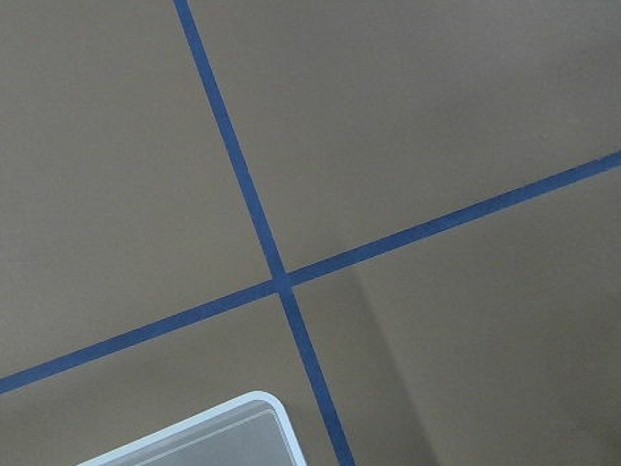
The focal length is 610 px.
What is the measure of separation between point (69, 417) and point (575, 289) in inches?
13.78

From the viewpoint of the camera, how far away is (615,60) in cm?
44.7

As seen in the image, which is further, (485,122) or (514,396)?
(485,122)

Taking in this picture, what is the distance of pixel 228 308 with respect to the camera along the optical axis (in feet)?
1.379

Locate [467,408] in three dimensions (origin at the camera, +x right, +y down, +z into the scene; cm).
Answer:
(10.1, 11.3, 40.4)

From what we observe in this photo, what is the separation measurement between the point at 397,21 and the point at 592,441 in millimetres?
314

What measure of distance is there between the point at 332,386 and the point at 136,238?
0.562 ft

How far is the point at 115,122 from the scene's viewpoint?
0.449m

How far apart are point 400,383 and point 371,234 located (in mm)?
101

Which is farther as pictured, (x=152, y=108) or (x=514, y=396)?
(x=152, y=108)

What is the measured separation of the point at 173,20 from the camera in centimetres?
46.3

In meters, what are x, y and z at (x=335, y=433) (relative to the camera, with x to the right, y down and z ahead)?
(0.016, 0.131, 0.403)

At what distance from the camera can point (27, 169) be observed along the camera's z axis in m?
0.444

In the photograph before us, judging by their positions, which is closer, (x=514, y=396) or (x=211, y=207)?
(x=514, y=396)

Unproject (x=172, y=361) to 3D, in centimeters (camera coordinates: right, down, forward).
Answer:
(-9.5, 8.7, 41.4)

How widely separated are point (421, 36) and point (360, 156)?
0.334 feet

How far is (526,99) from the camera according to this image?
0.443 m

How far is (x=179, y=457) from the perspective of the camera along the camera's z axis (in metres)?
0.401

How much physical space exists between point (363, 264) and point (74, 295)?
204 millimetres

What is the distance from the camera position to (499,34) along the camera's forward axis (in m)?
0.453

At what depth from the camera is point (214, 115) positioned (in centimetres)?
44.8
